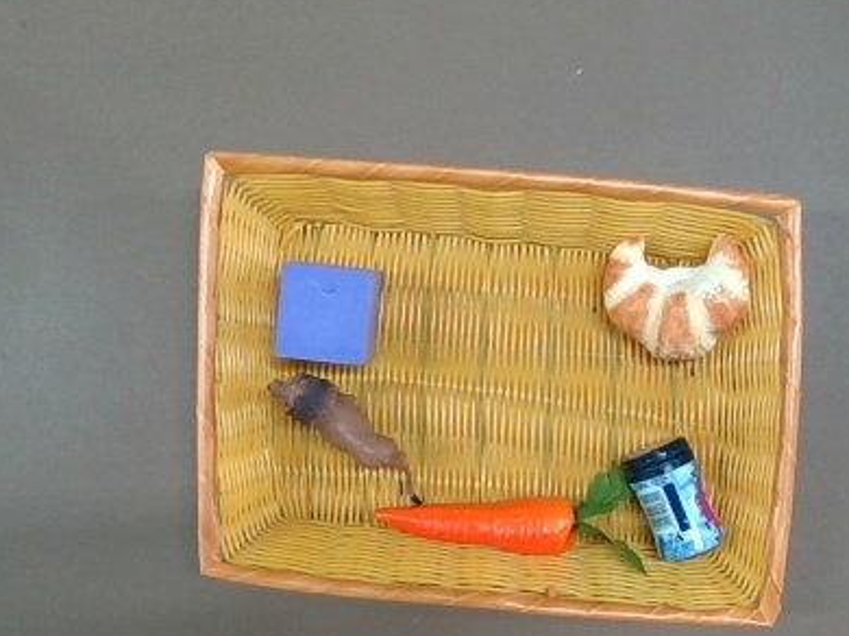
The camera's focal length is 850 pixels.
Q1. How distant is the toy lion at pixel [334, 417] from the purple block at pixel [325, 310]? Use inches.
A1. Just about 2.8 in.

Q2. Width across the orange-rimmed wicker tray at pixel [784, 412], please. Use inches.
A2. It's about 15.6 in across.

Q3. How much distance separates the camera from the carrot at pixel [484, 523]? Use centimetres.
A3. Around 59.6 cm.

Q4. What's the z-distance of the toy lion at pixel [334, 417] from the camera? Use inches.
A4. Somewhere near 22.0 in.

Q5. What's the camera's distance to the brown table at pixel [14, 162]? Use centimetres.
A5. Estimated at 61.8 cm.

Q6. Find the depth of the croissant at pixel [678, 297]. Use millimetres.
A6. 560 mm or so.

